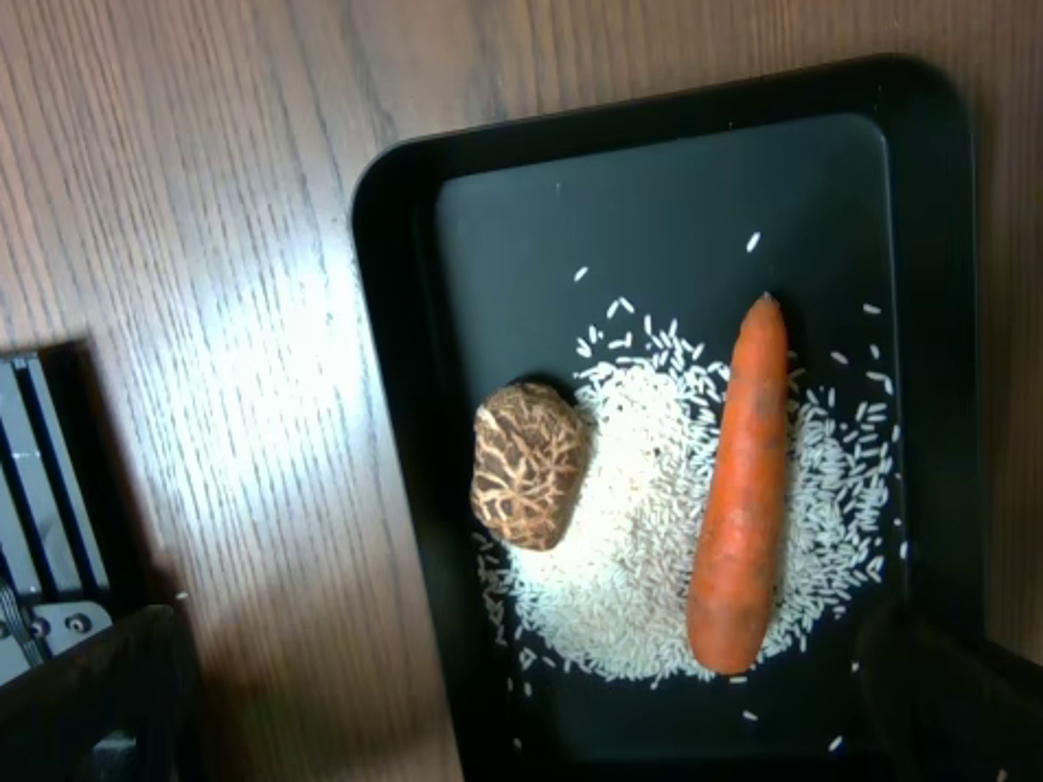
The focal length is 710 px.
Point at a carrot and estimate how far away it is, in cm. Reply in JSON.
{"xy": [737, 548], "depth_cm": 24.8}
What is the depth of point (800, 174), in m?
0.239
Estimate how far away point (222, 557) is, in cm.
31.4
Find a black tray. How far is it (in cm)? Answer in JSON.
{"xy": [816, 158], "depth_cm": 23.8}
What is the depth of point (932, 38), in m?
0.226
